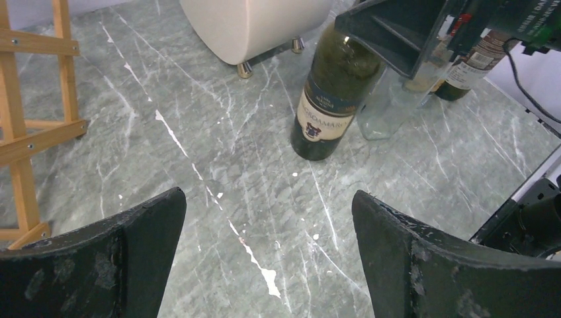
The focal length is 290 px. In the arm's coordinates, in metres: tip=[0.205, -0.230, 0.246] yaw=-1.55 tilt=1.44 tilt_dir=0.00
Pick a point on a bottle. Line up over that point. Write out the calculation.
Bottle: pixel (334, 99)
Where the gripper would land: (243, 274)
Offset right in the picture ≈ 0.078 m
Offset up in the picture ≈ 0.157 m
Picture right, in the arm's axes = (cos(yaw), sin(yaw)) = (cos(-1.55), sin(-1.55)) = (0.021, -1.000)
Picture up, in the arm's axes = (-sin(yaw), cos(yaw)) = (1.000, 0.021)
Move = offset right × picture right + offset up × picture up = 0.078 × (0.021, -1.000) + 0.157 × (1.000, 0.021) = (0.159, -0.075) m
New position = tip + move = (0.205, -0.230) + (0.159, -0.075) = (0.364, -0.305) m
Length of the move = √(0.159² + (-0.075)²) = 0.176 m
Lined up to begin with (within 0.02 m)? 0.176 ≥ 0.02, so no
